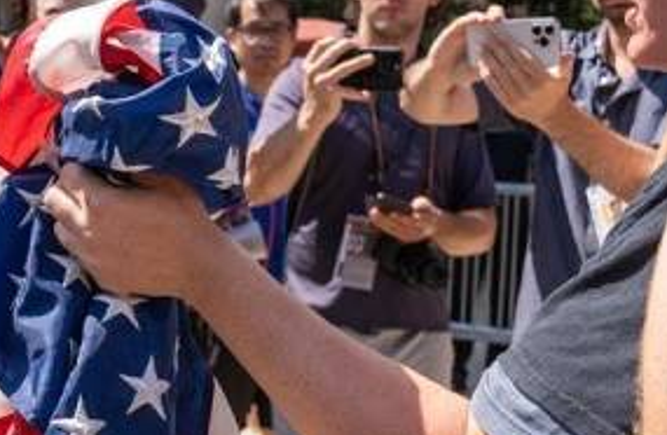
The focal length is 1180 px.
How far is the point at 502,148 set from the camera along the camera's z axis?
645 centimetres

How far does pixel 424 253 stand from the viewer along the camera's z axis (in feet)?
11.8

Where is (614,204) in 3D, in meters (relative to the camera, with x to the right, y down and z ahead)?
(0.64, -0.03, 2.77)

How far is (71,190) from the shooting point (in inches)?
55.5

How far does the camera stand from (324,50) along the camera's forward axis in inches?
130

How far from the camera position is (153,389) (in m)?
1.48

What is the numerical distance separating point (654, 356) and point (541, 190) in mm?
2219

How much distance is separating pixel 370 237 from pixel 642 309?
91.1 inches

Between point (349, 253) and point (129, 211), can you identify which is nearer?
point (129, 211)

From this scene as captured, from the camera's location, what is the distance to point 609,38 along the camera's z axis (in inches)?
132

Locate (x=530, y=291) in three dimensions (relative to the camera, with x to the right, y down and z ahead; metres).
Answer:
(0.52, 0.20, 3.17)

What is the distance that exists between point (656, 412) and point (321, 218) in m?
2.67

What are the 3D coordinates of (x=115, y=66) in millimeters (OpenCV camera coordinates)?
(-273, -189, 1457)

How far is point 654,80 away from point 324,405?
210cm

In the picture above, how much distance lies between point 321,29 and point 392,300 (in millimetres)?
7844

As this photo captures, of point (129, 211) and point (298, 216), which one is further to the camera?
point (298, 216)

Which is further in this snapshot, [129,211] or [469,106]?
[469,106]

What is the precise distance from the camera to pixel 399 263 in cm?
355

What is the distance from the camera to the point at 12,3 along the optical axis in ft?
12.4

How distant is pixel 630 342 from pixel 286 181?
2.23 meters

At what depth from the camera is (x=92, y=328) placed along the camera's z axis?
4.76ft
